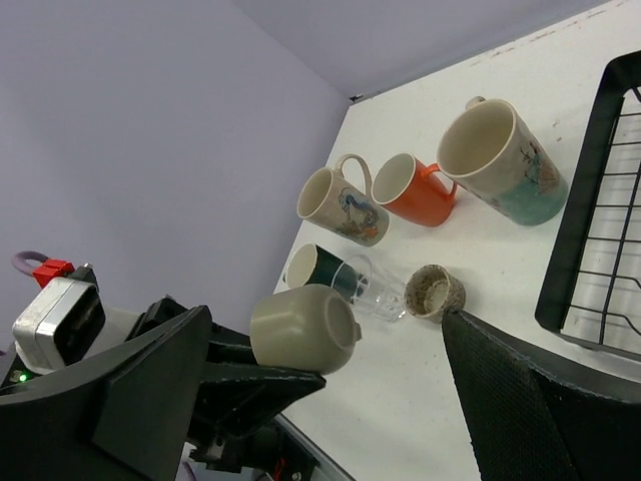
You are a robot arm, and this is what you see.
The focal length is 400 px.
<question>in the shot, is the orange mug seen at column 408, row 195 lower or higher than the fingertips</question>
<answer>higher</answer>
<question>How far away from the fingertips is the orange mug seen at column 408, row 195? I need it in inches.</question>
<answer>15.7</answer>
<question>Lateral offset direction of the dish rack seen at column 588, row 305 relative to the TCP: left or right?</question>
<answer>right</answer>
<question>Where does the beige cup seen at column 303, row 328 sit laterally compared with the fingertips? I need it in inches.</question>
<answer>left by 0.5</answer>
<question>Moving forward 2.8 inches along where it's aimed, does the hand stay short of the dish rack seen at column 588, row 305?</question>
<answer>yes</answer>
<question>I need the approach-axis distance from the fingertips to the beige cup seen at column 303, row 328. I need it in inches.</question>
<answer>1.3</answer>
